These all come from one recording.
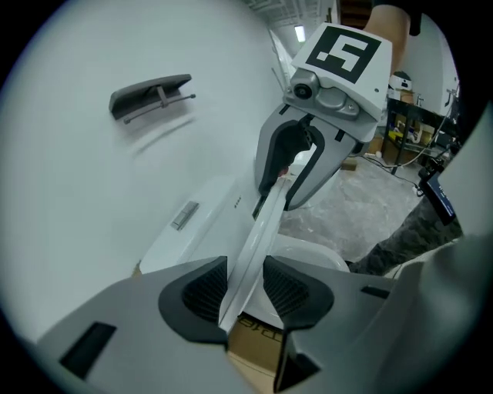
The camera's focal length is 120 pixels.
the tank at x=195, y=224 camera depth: 26.0 cm.
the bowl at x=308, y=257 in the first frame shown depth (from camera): 39.9 cm.
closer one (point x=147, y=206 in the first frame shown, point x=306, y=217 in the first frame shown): Point x=147, y=206 in the first frame shown.
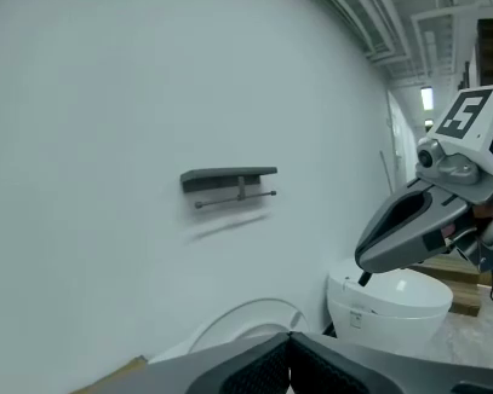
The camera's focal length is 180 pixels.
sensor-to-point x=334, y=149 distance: 107.2 cm.
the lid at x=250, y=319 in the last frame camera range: 30.3 cm.
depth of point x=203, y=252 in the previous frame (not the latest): 25.9 cm.
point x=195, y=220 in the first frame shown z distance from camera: 26.8 cm.
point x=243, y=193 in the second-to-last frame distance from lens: 89.6 cm.
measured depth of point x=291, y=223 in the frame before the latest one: 97.9 cm.
